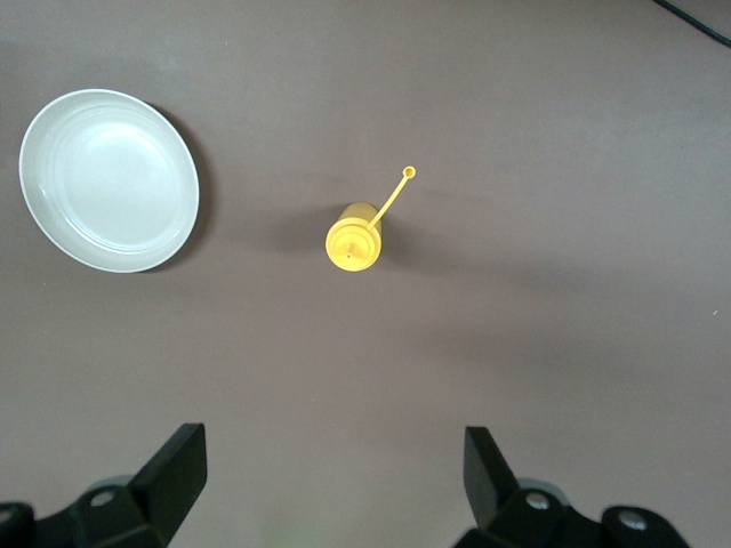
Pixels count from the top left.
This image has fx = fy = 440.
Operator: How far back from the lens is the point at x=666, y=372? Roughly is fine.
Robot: 56 centimetres
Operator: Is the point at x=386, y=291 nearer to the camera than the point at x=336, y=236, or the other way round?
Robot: the point at x=336, y=236
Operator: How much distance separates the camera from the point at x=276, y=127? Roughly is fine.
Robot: 49 centimetres
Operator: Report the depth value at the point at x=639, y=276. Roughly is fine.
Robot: 53 centimetres
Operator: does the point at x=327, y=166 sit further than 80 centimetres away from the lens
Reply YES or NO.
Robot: NO
